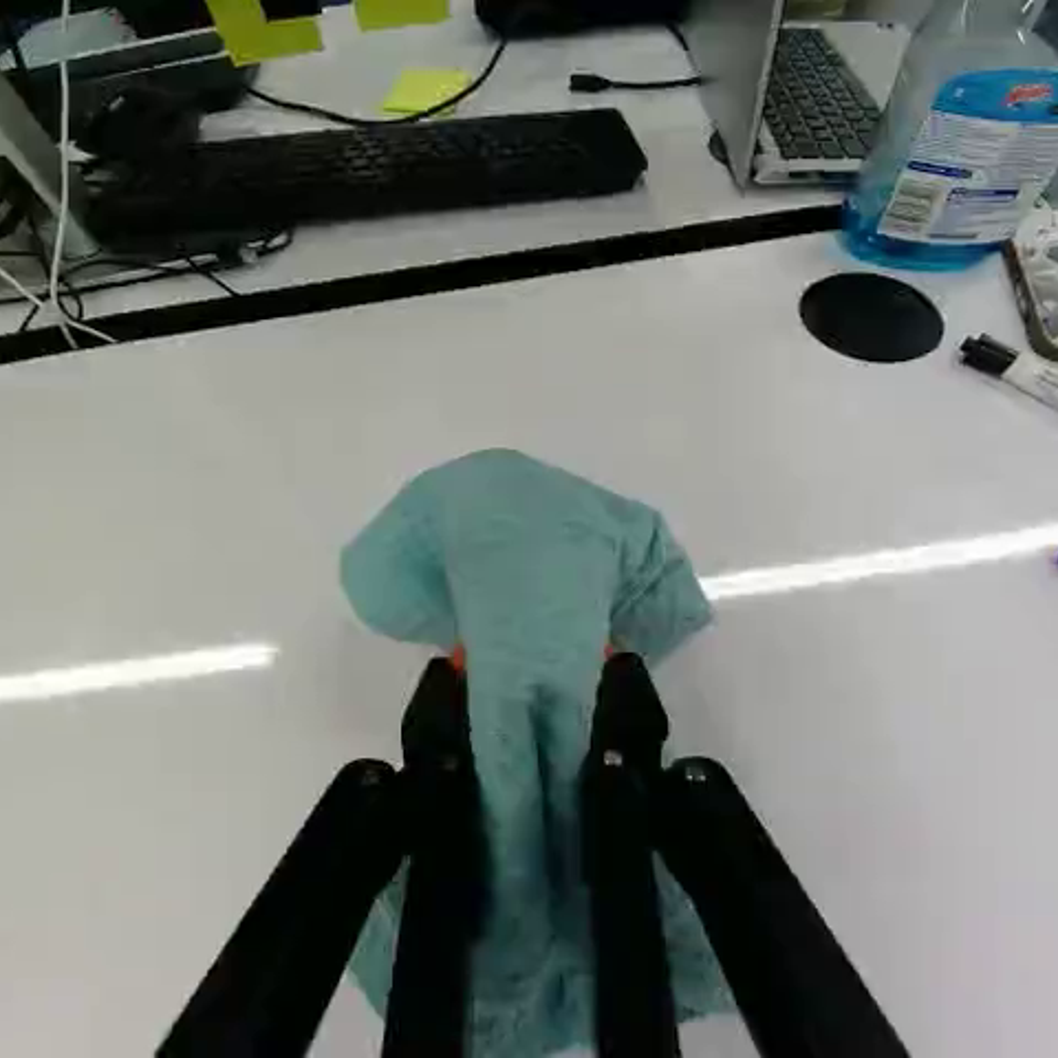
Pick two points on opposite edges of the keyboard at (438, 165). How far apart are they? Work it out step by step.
True size ≈ 43.1 cm
Edge pixels: (91, 199), (637, 147)
Size in pixels = √((637 − 91)² + (199 − 147)²) = 548 px
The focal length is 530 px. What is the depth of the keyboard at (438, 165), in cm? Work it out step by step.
Depth = focal length × true size ÷ size in pixels = 530 × 43.1 ÷ 548 = 41.7 cm
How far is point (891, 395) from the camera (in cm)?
31.3
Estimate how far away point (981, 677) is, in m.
0.229
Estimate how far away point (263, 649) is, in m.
0.254
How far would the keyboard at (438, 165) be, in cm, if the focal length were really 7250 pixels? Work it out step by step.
Depth = focal length × true size ÷ size in pixels = 7250 × 43.1 ÷ 548 = 570.2 cm
